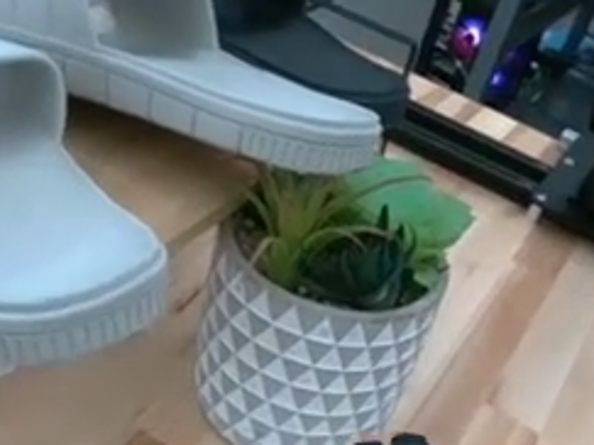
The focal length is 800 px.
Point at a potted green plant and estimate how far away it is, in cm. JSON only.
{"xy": [333, 243], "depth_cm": 39.8}
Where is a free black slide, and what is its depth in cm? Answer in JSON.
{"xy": [267, 30], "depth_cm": 50.5}
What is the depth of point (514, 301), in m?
0.66
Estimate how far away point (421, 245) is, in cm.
40.9
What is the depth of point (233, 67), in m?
0.42
